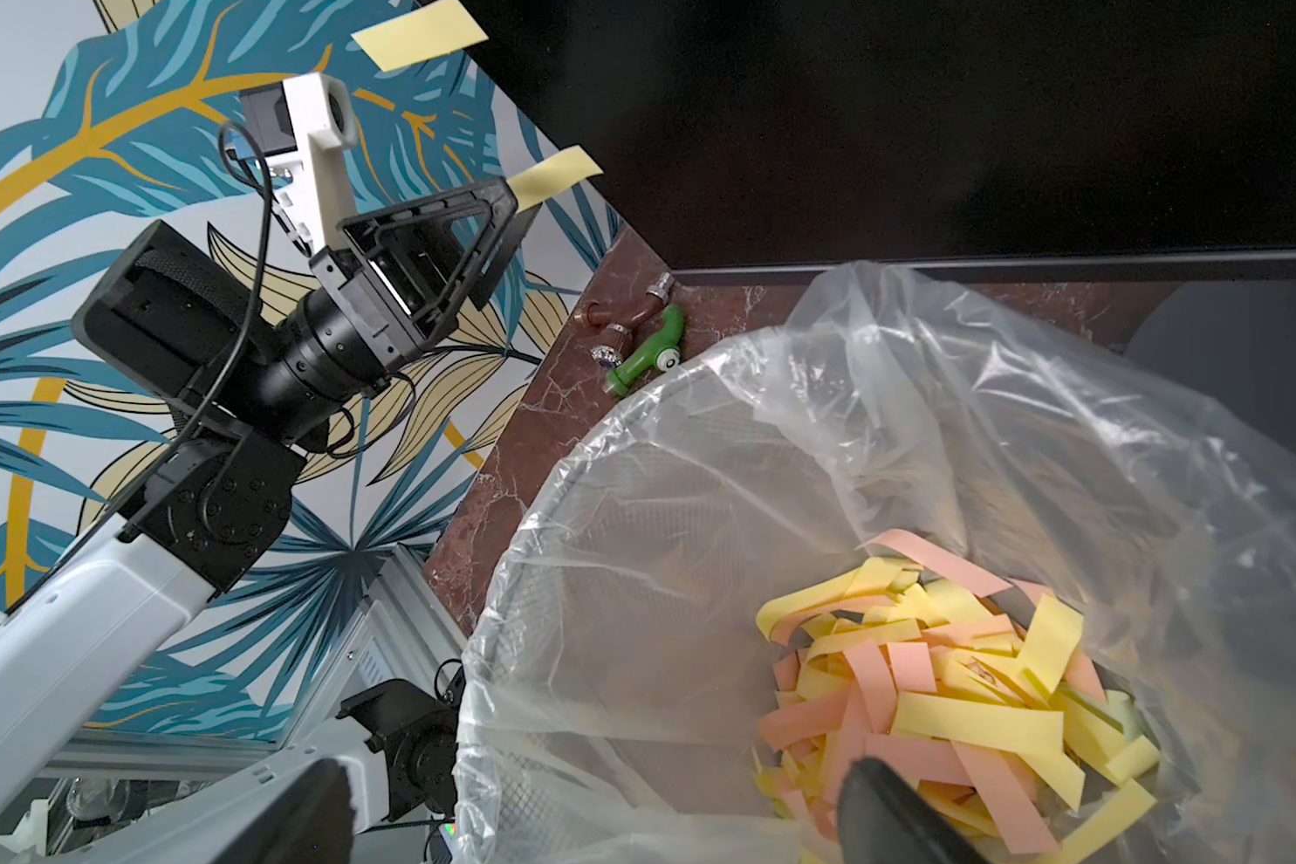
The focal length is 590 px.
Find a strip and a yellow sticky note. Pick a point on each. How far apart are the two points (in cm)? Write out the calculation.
Strip: pixel (947, 564), depth: about 28.8 cm
Yellow sticky note: pixel (1022, 731), depth: about 27.7 cm
Offset across the image: about 7.8 cm
Depth offset = 28.8 - 27.7 = 1.1 cm
Distance = sqrt(offset across the image^2 + depth offset^2) = sqrt(7.8^2 + 1.1^2) = 7.9 cm
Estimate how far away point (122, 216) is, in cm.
47.4
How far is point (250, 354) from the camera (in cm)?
32.5
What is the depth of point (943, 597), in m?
0.317
